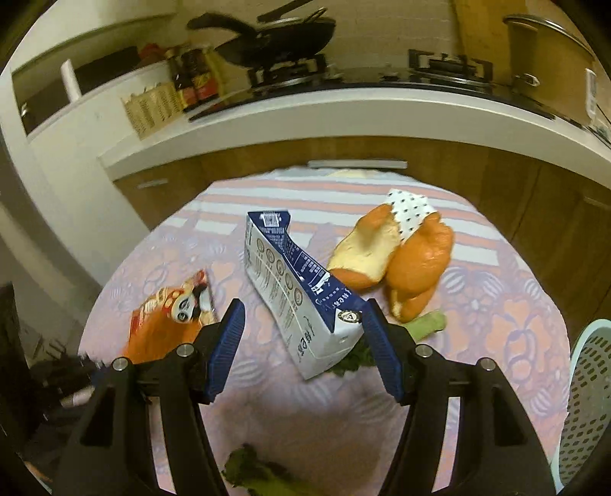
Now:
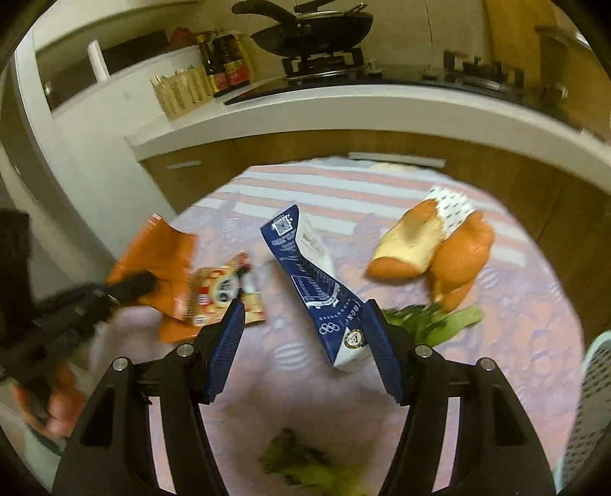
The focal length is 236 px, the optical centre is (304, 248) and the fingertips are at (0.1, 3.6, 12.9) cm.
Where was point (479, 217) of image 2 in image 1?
[437, 220]
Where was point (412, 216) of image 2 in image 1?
[364, 224]
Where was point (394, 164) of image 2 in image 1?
[354, 170]
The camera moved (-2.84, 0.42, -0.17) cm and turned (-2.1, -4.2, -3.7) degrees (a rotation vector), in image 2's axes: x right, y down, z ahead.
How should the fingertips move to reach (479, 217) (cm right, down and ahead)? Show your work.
Same point in image 1: (437, 220)
Lens distortion: too large to triangulate
Depth ≈ 14.9 cm
Right of the camera ≈ 14.0 cm
Down from the camera ≈ -2.5 cm
From the fingertips = (right, down, depth) - fingertips = (14.0, -2.5, 14.9) - (0.1, 3.6, 12.9) = (13.9, -6.1, 2.0) cm
Would closing now pinch that exact spot? no
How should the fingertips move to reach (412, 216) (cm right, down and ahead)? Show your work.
Same point in image 1: (364, 224)
Lens distortion: too large to triangulate
Depth ≈ 18.9 cm
Right of the camera ≈ 9.4 cm
Down from the camera ≈ -2.7 cm
From the fingertips = (right, down, depth) - fingertips = (9.4, -2.7, 18.9) - (0.1, 3.6, 12.9) = (9.3, -6.3, 6.0) cm
Would closing now pinch that exact spot? no
